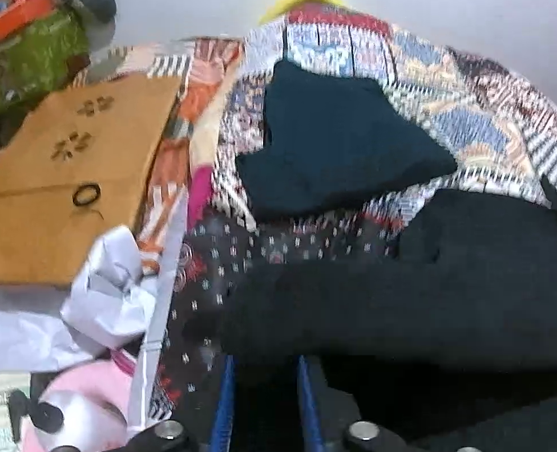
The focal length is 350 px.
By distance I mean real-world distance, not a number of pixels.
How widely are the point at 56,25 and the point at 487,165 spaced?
1.45 metres

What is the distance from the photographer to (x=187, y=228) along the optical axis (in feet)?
1.16

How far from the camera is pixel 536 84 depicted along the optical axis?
1.47 meters

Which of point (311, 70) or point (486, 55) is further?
point (486, 55)

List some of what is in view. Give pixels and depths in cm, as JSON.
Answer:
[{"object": "cluttered green bag", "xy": [15, 57], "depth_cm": 89.3}, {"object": "quilt", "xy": [483, 97], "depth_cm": 59.9}, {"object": "folded dark teal garment", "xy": [340, 142], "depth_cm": 43.9}, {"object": "brown cardboard sheet", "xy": [67, 182], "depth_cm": 44.7}]

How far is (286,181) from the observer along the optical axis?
39.9 cm

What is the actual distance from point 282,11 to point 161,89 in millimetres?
953

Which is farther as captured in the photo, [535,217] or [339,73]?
[339,73]

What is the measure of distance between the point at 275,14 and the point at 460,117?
1154 millimetres

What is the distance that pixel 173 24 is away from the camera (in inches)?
51.92

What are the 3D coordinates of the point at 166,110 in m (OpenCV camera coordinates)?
(-0.196, -0.211, 0.582)

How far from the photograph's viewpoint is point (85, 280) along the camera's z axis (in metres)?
0.31

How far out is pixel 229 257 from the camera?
314mm

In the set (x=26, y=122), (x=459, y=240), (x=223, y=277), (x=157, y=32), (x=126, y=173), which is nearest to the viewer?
(x=459, y=240)

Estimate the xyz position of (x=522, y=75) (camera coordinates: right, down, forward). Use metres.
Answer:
(1.318, -0.877, 1.448)

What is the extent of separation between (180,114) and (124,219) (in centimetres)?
39.5

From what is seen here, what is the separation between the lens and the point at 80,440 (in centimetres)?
22.1

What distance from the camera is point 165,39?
1365 mm
